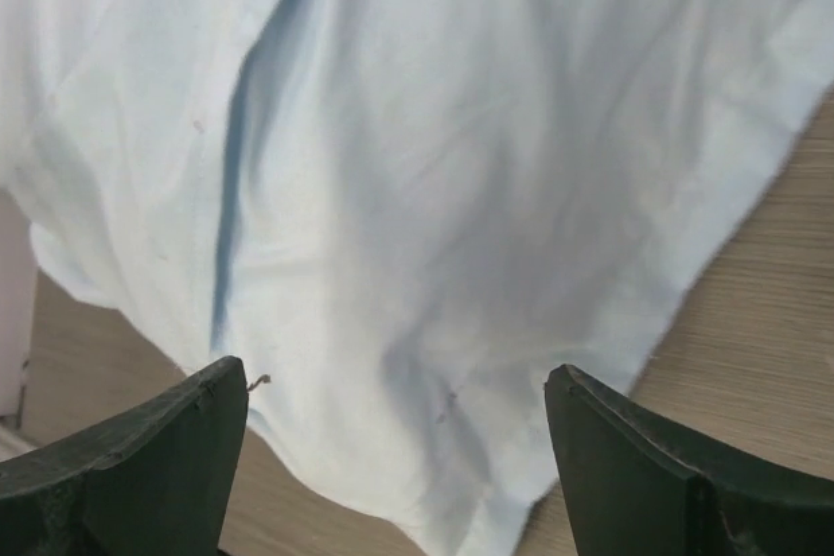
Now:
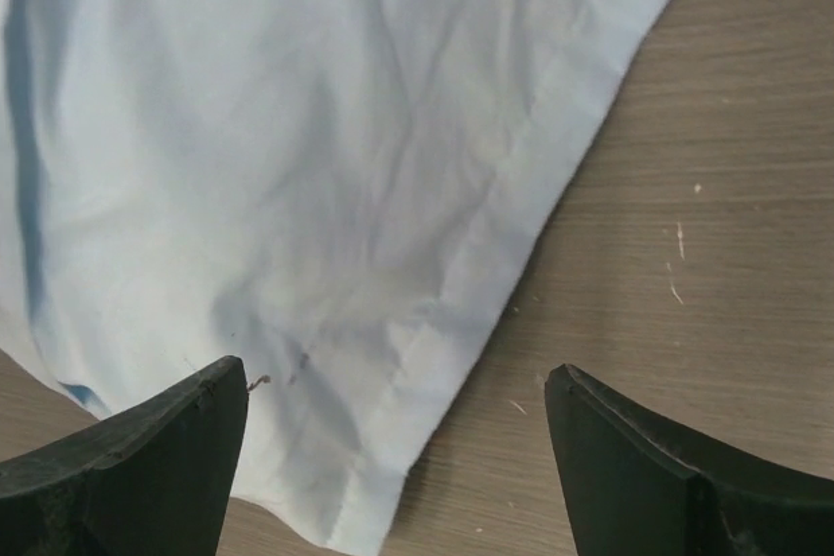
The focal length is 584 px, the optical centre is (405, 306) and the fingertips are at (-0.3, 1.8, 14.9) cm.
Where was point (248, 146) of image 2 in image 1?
[430, 207]
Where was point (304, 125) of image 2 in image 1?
[482, 186]
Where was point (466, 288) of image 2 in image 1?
[611, 337]
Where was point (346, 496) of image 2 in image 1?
[473, 522]
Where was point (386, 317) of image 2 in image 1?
[532, 362]
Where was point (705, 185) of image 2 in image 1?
out of view
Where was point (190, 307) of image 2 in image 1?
[363, 350]
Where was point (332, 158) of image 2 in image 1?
[504, 215]
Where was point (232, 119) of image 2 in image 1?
[419, 180]
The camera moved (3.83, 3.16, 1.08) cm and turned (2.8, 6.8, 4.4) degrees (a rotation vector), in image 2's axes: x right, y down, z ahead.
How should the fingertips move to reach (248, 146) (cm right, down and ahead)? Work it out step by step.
In image 1: (430, 207)
Lens distortion: small
Corrected for the turn = (430, 207) rotated by (-2.8, -6.8, -4.4) degrees = (354, 237)
Parallax in x = 354 − 248 = 106 px
Pixels from centre = 354 − 405 = -51 px
Depth = (focal length × move right − pixels from centre × move ahead) / parallax = (584 × 3.83 − (-51) × 1.08) / 106 = (2236.72 − (-55.08)) / 106 = 2291.8 / 106 = 21.6 cm
Right of the camera = (x − centre x) × depth / focal length = (248 − 405) × 21.6 / 584 = -5.8 cm
Down from the camera = (y − centre y) × depth / focal length = (146 − 306) × 21.6 / 584 = -5.9 cm
Offset = (right, down, depth) − fingertips = (-5.8, -5.9, 21.6) − (-0.3, 1.8, 14.9) = (-5.5, -7.7, 6.7) cm
Would the fingertips close on that exact spot? no
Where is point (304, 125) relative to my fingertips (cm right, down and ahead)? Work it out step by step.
In image 1: (482, 186)
Lens distortion: small
Corrected for the turn = (482, 186) rotated by (-2.8, -6.8, -4.4) degrees = (404, 213)
Parallax in x = 404 − 304 = 100 px
Pixels from centre = 404 − 405 = -1 px
Depth = (focal length × move right − pixels from centre × move ahead) / parallax = (584 × 3.83 − (-1) × 1.08) / 100 = (2236.72 − (-1.08)) / 100 = 2237.8 / 100 = 22.4 cm
Right of the camera = (x − centre x) × depth / focal length = (304 − 405) × 22.4 / 584 = -3.9 cm
Down from the camera = (y − centre y) × depth / focal length = (125 − 306) × 22.4 / 584 = -6.9 cm
Offset = (right, down, depth) − fingertips = (-3.9, -6.9, 22.4) − (-0.3, 1.8, 14.9) = (-3.6, -8.7, 7.5) cm
Would the fingertips close on that exact spot? no
